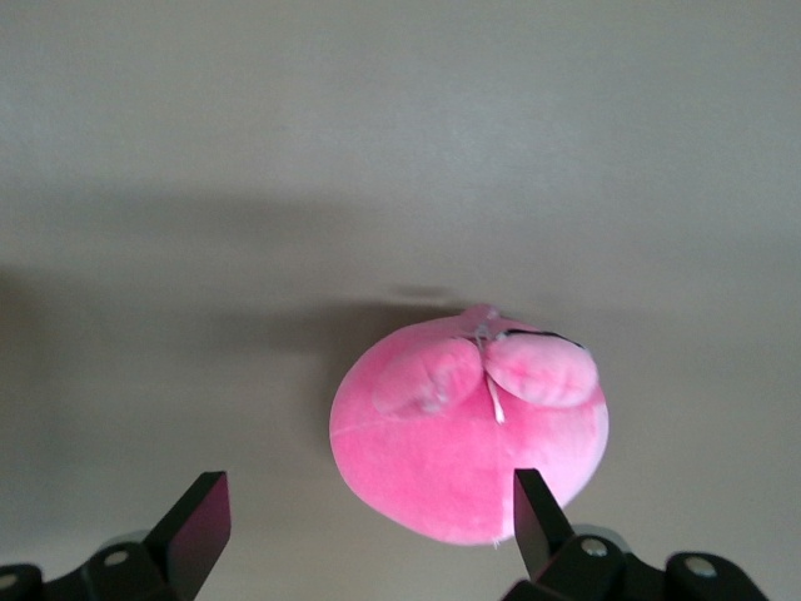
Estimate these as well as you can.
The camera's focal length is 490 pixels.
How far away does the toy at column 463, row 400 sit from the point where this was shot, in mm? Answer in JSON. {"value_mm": 248}
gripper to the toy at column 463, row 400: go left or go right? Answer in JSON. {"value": "right"}
